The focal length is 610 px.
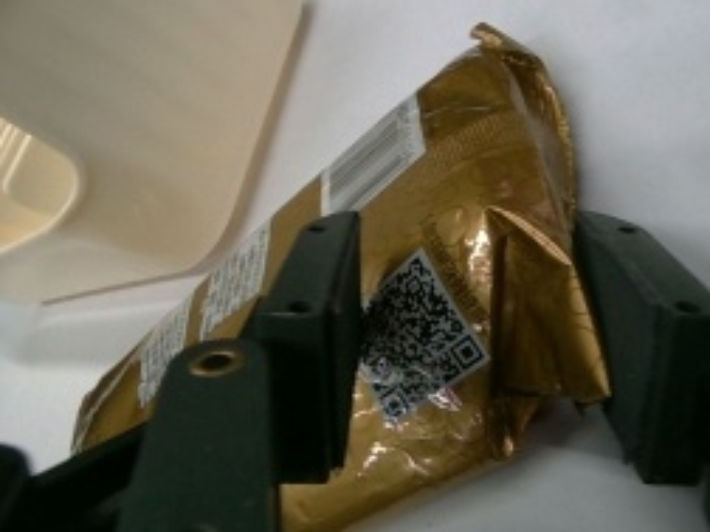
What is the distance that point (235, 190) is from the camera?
0.210m

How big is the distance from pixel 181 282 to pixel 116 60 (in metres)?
0.084

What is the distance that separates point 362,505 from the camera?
94 millimetres

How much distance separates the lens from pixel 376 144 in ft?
0.407

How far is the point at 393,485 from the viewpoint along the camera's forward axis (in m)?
0.091

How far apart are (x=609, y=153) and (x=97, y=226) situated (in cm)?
14.1

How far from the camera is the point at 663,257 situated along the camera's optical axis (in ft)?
0.248

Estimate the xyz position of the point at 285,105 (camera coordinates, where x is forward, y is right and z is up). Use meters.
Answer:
(0.227, -0.025, 0.060)

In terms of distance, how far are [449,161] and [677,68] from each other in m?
0.055

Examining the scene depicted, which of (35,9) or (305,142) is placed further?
(305,142)

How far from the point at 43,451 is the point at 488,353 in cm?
24.5

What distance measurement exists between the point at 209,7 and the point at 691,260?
0.567 ft

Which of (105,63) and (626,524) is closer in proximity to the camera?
(626,524)

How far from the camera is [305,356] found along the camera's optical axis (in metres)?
0.074

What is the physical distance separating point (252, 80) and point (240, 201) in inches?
1.69

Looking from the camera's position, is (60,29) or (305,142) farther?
(305,142)

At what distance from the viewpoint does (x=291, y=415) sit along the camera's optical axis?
7.8 cm

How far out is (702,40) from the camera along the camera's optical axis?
0.361ft

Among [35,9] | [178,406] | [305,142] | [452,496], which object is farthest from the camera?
[305,142]

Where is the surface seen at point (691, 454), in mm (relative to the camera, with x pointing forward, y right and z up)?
(70, 40, -22)

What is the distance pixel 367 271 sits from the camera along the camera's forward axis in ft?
0.322

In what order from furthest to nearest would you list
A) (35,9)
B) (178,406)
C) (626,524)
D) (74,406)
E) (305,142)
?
(74,406)
(305,142)
(35,9)
(626,524)
(178,406)

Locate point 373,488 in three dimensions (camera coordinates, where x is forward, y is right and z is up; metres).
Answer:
(0.092, 0.003, -0.033)
